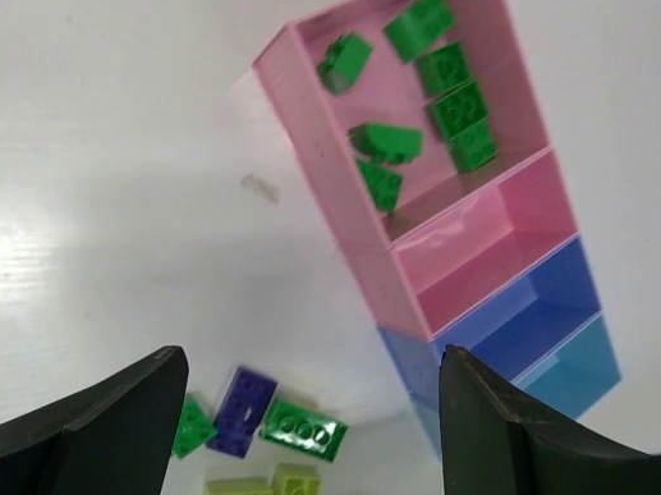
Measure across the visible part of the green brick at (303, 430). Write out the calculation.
Actual size: about 3.0 cm
Endpoints: (296, 449), (311, 411)
Size in the image = sqrt((311 - 296)^2 + (449 - 411)^2) = 41 px
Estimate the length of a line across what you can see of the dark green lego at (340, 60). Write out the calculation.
Actual size: about 2.7 cm
Endpoints: (326, 53), (361, 72)
Size in the image = sqrt((361 - 326)^2 + (72 - 53)^2) = 40 px
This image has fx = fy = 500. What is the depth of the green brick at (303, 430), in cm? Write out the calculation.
Depth = focal length * actual size / size in the image = 500 * 3.0 / 41 = 36.6 cm
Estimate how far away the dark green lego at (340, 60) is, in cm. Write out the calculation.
Depth = focal length * actual size / size in the image = 500 * 2.7 / 40 = 33.8 cm
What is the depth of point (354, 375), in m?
0.417
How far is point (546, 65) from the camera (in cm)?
45.9
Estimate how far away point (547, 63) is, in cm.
46.0
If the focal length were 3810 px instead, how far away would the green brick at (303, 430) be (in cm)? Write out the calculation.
Depth = focal length * actual size / size in the image = 3810 * 3.0 / 41 = 278.8 cm
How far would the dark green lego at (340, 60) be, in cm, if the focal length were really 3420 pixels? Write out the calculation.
Depth = focal length * actual size / size in the image = 3420 * 2.7 / 40 = 230.8 cm
